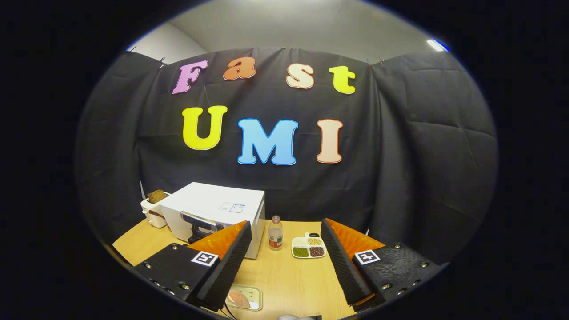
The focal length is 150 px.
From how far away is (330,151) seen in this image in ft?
2.731

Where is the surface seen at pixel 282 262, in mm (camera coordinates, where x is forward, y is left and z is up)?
(448, 13, -454)

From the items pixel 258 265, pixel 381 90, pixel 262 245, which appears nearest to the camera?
pixel 258 265

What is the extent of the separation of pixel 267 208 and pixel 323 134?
0.624m

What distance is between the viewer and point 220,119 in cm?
78.7

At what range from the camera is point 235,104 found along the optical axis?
782 mm

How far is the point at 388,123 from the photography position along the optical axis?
27.56 inches

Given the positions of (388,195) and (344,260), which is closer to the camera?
(344,260)

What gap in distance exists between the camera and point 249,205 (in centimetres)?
51.1

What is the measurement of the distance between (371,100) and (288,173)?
811 mm

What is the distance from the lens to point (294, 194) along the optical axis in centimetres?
86.1

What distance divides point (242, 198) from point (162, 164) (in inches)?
30.20

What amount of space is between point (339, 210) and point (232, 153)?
0.802 meters

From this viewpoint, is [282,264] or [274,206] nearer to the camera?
[282,264]

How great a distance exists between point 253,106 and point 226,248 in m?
0.856

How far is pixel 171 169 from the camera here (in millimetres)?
795

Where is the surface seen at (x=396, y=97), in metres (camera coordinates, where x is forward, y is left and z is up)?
(0.599, -0.704, 0.469)

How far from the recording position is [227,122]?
0.797 m

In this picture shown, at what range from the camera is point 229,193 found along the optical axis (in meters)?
0.596

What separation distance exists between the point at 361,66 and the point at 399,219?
4.086 ft

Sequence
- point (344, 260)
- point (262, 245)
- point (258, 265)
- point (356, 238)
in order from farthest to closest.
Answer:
point (262, 245) → point (258, 265) → point (356, 238) → point (344, 260)

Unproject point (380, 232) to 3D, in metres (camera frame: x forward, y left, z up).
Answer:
(0.647, -0.597, -0.495)

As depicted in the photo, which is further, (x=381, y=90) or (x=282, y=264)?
(x=381, y=90)
